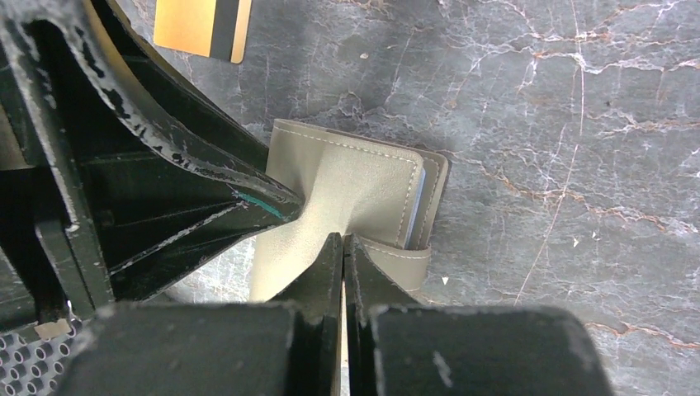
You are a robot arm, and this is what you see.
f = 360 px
The depth of the spot at pixel [674, 369] is 14.9 cm.
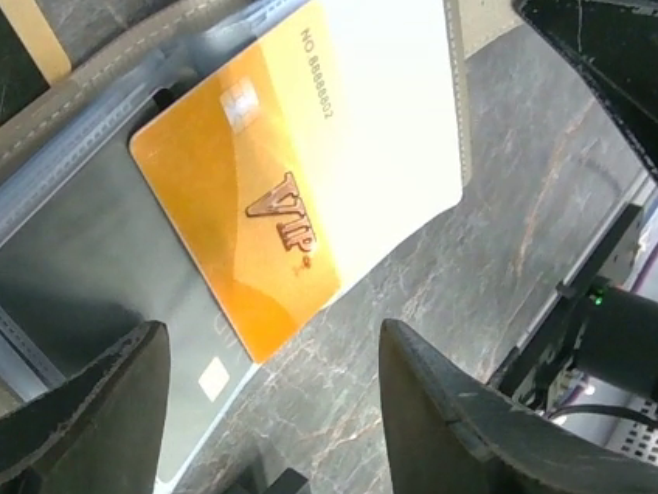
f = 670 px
The depth of the spot at pixel [632, 131] is 20.7 cm.
